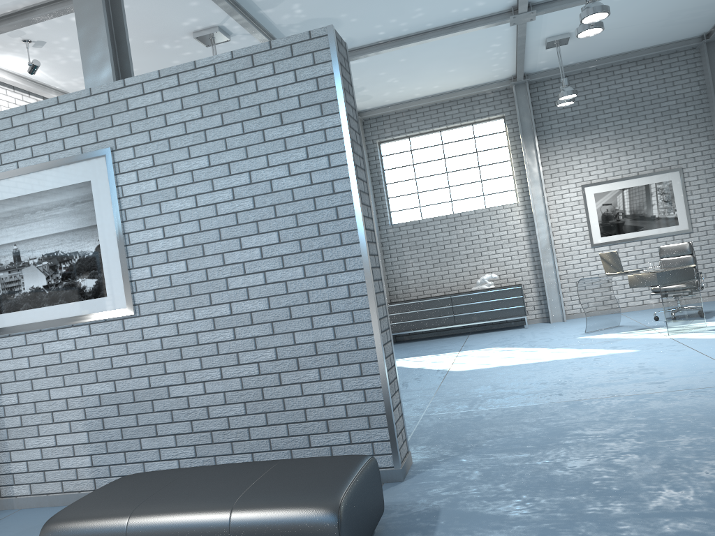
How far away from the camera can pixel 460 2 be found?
6.87m

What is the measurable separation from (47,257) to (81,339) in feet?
1.82

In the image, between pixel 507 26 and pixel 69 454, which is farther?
pixel 507 26

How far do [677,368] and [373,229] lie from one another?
10.2 feet

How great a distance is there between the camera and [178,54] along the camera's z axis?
712 cm

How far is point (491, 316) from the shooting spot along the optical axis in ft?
32.2

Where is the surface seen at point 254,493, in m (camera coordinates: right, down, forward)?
(-0.40, 0.87, 2.38)

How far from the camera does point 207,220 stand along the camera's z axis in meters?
3.57

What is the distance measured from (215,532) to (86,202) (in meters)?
2.31

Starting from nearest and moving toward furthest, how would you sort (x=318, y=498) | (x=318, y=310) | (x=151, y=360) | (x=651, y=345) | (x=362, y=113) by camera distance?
(x=318, y=498), (x=318, y=310), (x=151, y=360), (x=651, y=345), (x=362, y=113)

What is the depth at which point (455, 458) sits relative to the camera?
11.7 feet

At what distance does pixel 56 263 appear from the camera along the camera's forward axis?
150 inches

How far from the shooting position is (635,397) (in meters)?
4.34

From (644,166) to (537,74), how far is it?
2.22m

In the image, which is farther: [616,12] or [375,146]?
[375,146]

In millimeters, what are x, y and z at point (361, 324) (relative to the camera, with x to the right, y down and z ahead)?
(21, 309, 3359)

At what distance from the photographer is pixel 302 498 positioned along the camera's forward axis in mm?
2265

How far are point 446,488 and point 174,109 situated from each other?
259cm

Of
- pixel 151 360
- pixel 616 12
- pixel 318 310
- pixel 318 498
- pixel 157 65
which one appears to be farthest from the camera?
pixel 616 12

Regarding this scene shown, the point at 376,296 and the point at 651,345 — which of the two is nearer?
the point at 376,296

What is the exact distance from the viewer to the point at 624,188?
9.80m

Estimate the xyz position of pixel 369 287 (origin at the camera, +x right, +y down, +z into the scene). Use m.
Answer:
(0.06, 0.10, 3.34)

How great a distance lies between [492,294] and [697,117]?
13.6ft
